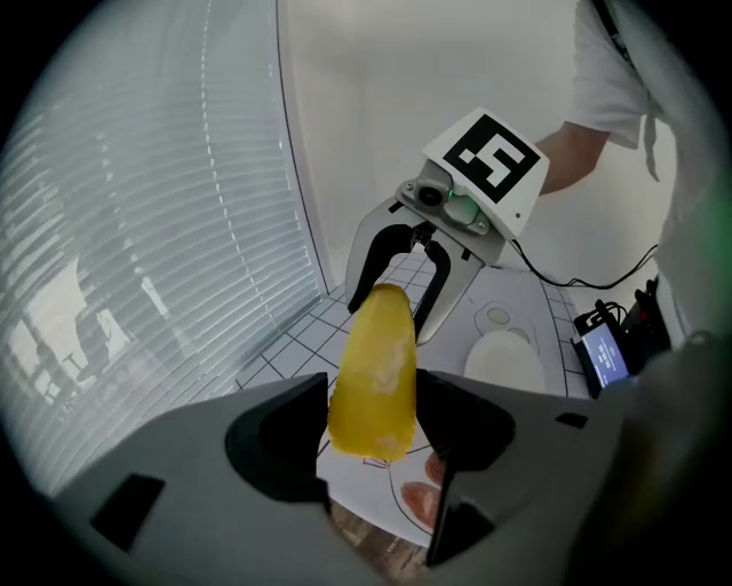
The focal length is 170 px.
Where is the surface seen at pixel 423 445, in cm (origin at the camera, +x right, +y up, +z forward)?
(6.7, -18.7, 16.1)

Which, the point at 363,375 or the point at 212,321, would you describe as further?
the point at 212,321

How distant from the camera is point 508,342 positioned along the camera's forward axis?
0.238 meters

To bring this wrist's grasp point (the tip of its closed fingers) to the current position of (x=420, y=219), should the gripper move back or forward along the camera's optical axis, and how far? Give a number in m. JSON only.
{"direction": "forward", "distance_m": 0.025}

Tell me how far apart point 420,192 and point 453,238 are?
4.4cm

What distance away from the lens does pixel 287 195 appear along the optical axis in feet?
1.064

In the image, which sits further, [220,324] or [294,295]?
[294,295]

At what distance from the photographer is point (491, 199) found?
87 mm

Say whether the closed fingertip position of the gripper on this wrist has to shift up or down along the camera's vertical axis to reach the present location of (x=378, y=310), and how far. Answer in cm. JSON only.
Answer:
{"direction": "up", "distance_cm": 4.0}

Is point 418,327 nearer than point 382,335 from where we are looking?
No

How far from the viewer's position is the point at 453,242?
126mm

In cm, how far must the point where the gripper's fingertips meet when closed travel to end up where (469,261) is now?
10.6

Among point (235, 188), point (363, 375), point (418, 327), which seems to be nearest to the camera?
point (363, 375)

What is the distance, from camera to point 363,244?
0.480 ft

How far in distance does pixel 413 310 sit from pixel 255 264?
0.336m

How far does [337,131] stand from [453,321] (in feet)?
1.744

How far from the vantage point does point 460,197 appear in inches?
4.37

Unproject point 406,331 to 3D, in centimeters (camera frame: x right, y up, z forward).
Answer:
(2.5, -2.6, 10.7)

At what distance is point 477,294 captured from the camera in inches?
14.42

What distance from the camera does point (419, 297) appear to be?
0.393m

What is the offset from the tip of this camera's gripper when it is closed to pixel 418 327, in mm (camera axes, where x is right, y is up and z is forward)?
(32, 24, 23)

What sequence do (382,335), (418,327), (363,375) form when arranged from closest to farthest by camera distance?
(363,375) → (382,335) → (418,327)

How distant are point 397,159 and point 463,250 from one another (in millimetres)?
494

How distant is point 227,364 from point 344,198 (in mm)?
479

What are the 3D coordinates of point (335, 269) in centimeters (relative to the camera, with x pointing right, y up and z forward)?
(-8.6, 5.7, 45.6)

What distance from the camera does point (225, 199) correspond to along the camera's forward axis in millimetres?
226

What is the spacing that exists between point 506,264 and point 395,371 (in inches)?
21.27
